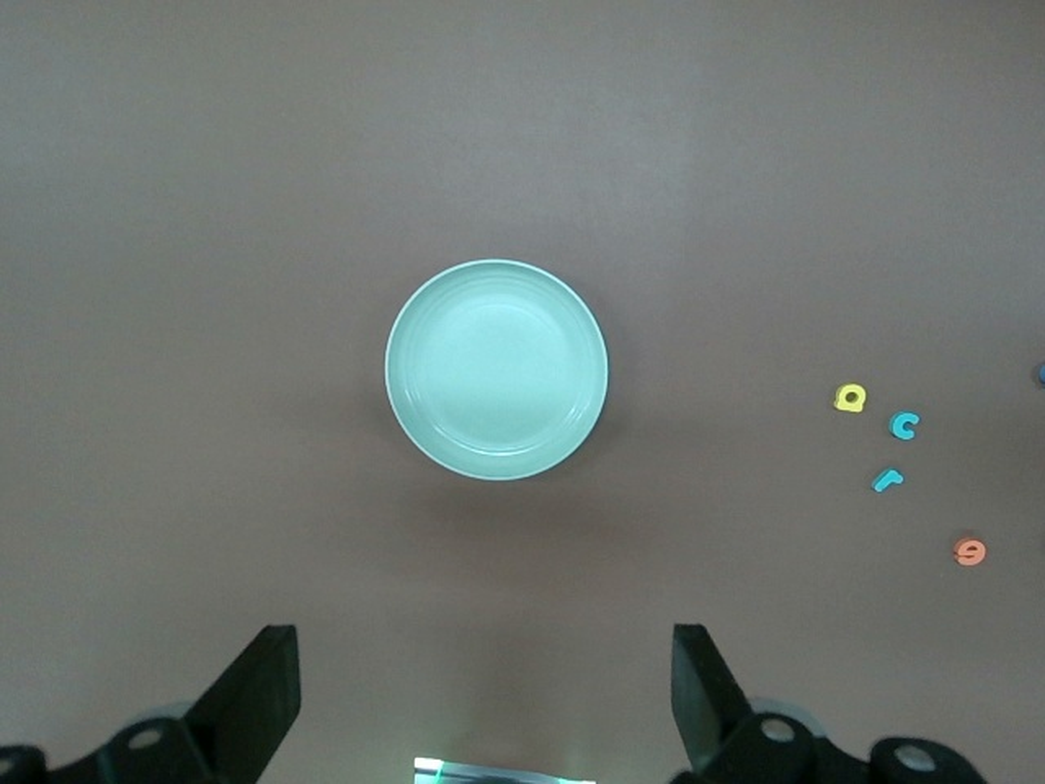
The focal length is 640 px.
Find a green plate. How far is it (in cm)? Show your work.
Pixel: (495, 358)
Edge pixels: (386, 369), (606, 369)
Apparent span = 606 − 386 = 220 px
Physical span ≈ 19.7 cm
Distance = focal length × physical span ÷ apparent span = 640 × 19.7 ÷ 220 = 57.3 cm
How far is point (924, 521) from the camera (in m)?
0.60
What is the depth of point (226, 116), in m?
0.55
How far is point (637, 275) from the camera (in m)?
0.56
